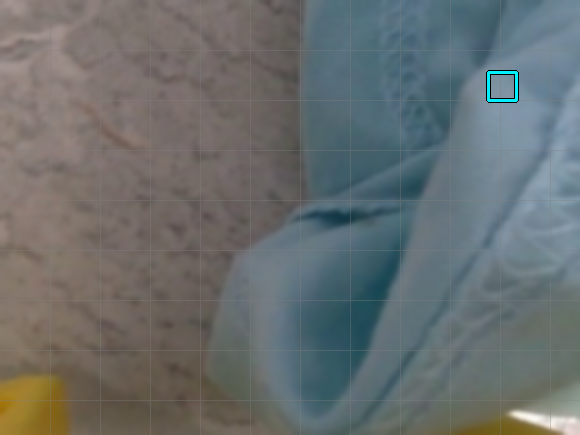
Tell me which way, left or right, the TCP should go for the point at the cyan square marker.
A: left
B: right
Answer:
B
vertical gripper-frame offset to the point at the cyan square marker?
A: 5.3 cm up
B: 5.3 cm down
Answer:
A
